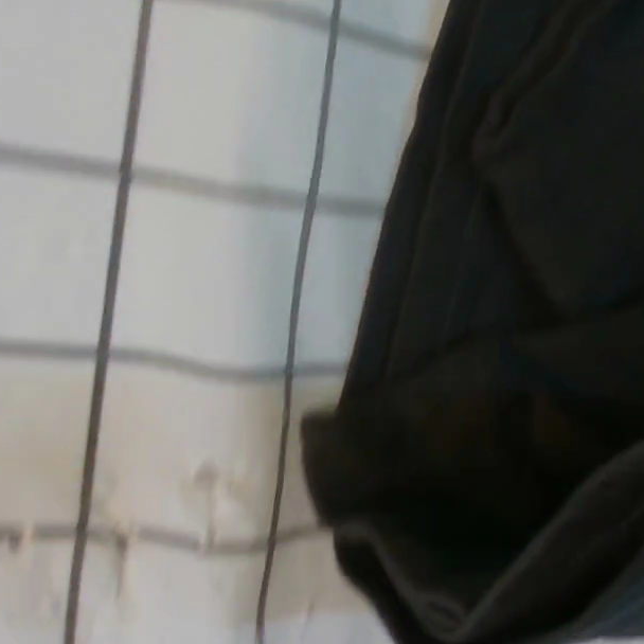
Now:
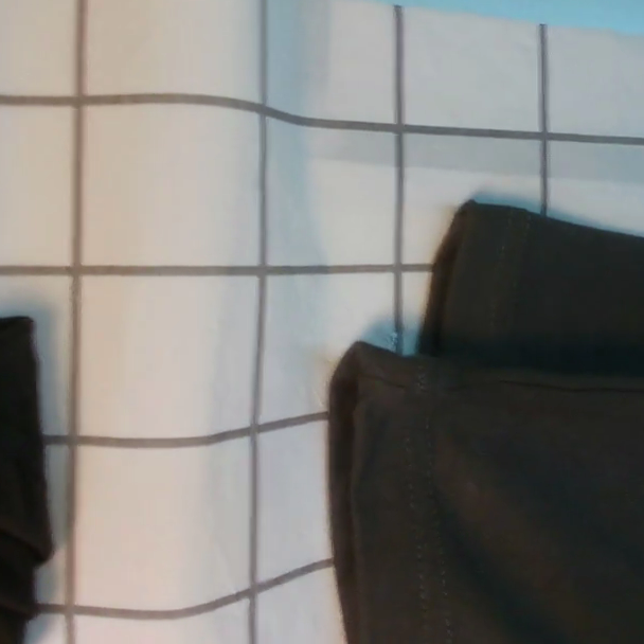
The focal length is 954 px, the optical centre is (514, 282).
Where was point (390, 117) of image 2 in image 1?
out of view
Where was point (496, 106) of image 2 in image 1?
out of view
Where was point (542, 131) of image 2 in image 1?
out of view
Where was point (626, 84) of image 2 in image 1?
out of view
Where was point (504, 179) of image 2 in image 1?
out of view
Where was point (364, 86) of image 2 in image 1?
out of view
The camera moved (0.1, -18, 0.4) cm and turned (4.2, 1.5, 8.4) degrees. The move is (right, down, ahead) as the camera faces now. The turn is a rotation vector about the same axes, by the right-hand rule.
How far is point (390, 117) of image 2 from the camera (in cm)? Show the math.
In image 1: out of view, so can't triangulate
Estimated depth ≈ 26.2 cm
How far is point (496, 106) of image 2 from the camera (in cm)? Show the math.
In image 1: out of view, so can't triangulate
Estimated depth ≈ 27.9 cm
